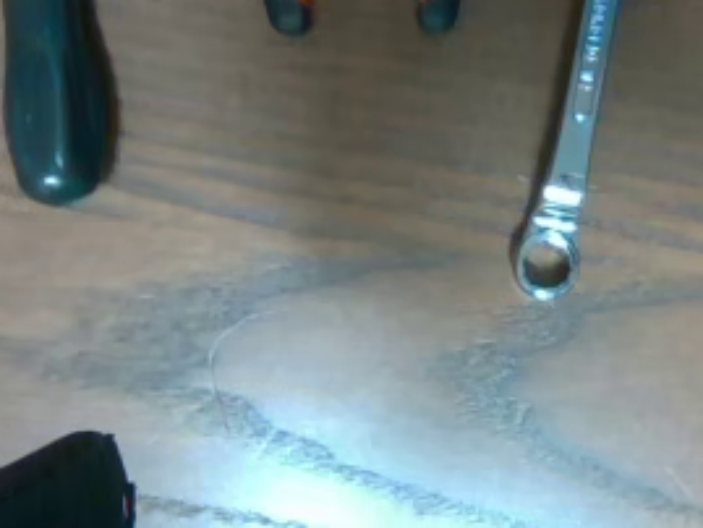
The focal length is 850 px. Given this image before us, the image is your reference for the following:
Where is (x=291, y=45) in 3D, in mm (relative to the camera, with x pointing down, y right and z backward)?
(-62, -16, -244)

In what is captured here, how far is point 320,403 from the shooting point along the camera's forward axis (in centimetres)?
24.8

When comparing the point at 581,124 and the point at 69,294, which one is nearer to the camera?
the point at 581,124

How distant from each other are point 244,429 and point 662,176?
0.138 meters

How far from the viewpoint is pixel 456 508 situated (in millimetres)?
246

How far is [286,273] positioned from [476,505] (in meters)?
0.085

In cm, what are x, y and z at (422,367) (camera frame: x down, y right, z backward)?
(2.9, 2.1, -24.5)

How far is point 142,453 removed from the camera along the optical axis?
0.830ft

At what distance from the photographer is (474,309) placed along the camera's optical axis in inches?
9.56

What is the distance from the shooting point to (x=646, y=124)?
0.236 meters

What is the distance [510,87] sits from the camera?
239mm

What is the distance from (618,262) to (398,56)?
8.7cm

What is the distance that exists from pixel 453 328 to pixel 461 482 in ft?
0.143

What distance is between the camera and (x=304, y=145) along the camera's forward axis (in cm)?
24.5

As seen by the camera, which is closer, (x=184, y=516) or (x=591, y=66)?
(x=591, y=66)

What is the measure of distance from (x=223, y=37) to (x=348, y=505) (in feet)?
0.442

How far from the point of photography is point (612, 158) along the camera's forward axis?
237mm

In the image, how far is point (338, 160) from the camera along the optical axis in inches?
9.63

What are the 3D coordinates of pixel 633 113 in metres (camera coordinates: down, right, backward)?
(-0.044, 0.082, -0.236)

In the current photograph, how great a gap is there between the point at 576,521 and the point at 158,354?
126 millimetres
